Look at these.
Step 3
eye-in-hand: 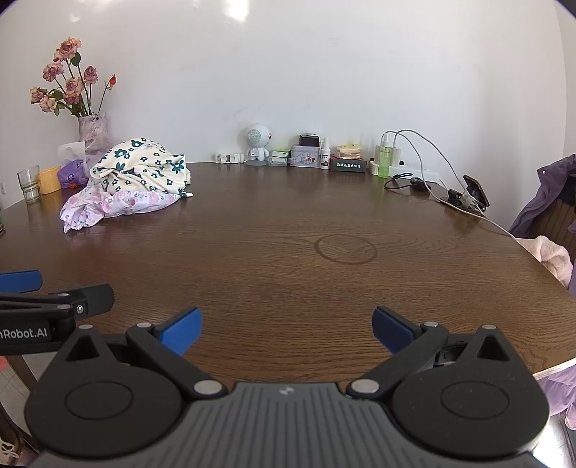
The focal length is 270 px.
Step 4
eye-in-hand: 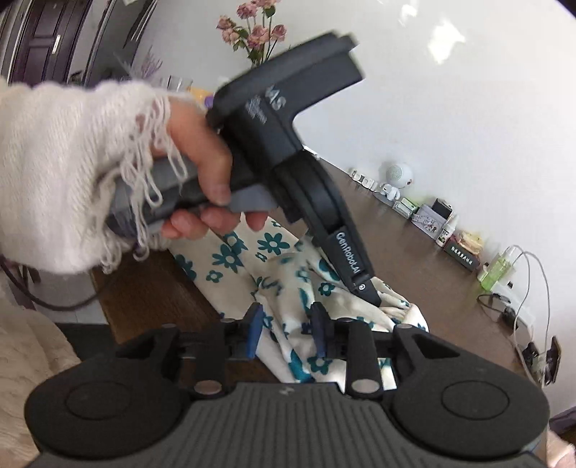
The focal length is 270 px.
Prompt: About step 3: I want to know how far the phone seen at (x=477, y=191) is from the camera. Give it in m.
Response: 0.504 m.

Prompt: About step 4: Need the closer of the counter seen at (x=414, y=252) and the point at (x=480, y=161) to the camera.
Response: The counter seen at (x=414, y=252).

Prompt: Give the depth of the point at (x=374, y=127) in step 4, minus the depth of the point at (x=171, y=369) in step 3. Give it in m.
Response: 0.732 m.

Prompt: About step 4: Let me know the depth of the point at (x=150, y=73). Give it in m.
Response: 1.786 m.

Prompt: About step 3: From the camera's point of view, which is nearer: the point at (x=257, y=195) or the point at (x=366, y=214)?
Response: The point at (x=366, y=214).

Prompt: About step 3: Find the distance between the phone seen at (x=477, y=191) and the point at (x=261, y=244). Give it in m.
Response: 0.517 m.

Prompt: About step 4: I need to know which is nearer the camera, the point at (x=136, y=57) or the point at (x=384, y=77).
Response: The point at (x=384, y=77).

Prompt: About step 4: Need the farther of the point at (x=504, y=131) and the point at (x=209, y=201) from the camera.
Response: The point at (x=504, y=131).

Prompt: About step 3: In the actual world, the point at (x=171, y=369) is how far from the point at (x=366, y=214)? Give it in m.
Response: 0.425 m.

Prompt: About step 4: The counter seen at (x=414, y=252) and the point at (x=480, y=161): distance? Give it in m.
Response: 0.410 m.

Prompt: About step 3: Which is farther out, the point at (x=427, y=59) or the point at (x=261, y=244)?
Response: The point at (x=427, y=59).

